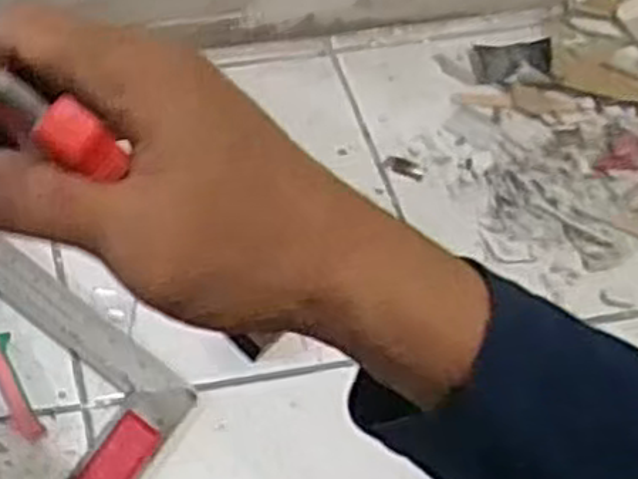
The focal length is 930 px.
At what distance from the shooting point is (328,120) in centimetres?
93.1

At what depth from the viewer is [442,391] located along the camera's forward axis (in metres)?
0.29

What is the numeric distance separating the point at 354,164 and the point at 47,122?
67.9 cm

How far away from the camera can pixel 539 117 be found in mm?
960

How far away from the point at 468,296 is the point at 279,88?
0.70 metres

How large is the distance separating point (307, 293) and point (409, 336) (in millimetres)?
31

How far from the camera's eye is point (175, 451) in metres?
0.72

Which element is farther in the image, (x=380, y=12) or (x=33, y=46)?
(x=380, y=12)

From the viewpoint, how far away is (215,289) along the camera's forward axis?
249mm

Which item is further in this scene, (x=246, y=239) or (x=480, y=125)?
(x=480, y=125)

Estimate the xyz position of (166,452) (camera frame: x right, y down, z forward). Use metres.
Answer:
(-0.117, 0.159, 0.720)

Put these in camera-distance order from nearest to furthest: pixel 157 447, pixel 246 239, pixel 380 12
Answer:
pixel 246 239
pixel 157 447
pixel 380 12

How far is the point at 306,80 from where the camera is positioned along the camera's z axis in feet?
3.15

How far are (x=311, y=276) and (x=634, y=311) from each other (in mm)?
685

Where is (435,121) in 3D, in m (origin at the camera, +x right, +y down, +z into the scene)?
(0.103, -0.115, 0.940)

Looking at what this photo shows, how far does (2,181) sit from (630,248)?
2.493 feet

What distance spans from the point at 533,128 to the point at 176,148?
748 mm

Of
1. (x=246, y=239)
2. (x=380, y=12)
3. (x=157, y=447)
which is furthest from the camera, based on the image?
(x=380, y=12)

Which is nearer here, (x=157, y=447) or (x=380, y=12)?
(x=157, y=447)

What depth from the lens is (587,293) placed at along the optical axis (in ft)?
2.94

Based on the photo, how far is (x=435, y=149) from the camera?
0.93 metres

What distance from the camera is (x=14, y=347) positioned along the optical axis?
722mm

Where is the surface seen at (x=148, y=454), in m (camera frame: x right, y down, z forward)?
(-0.130, 0.159, 0.713)
